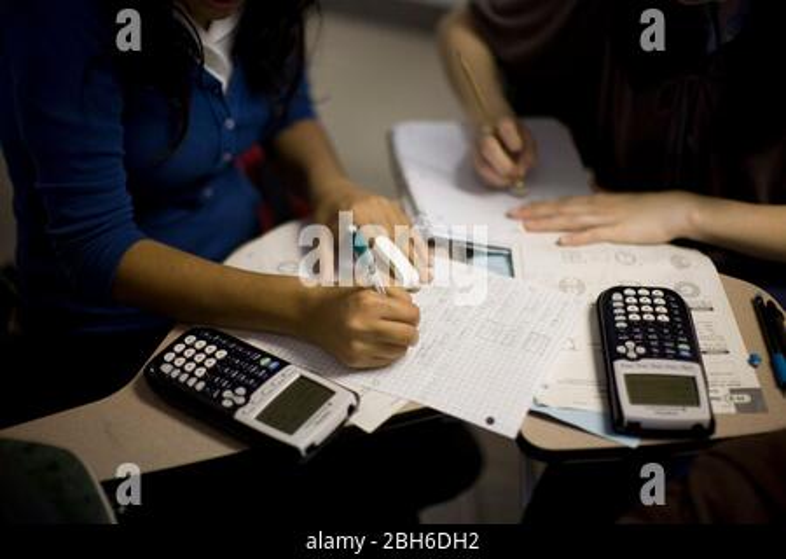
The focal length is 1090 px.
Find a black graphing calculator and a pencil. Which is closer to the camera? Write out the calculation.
Black graphing calculator: at (250, 390), depth: about 85.0 cm
Pencil: at (486, 114), depth: about 114.2 cm
Comparison: 85.0 < 114.2
Closer to the camera: black graphing calculator
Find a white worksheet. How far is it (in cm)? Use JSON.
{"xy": [465, 351], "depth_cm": 89.1}
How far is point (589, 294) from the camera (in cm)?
94.0
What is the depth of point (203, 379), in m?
0.858
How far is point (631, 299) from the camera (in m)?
0.908
